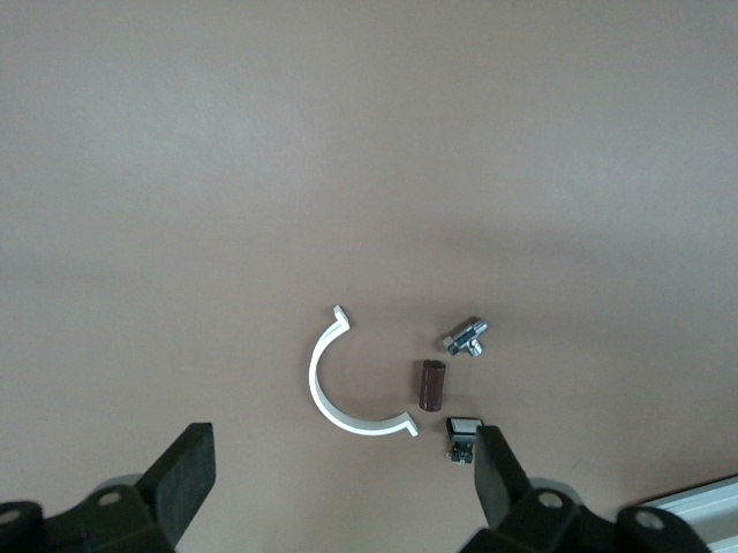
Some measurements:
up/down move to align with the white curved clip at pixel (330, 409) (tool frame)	down: 14.1 centimetres
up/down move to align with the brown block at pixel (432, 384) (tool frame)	down: 10.3 centimetres
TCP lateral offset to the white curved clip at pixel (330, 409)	left: 4.5 centimetres
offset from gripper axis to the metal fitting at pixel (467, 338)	right: 12.8 centimetres / down: 4.4 centimetres
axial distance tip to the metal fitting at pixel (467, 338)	39.4 centimetres
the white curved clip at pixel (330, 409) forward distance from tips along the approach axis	40.6 centimetres
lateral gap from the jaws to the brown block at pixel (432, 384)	right: 8.6 centimetres
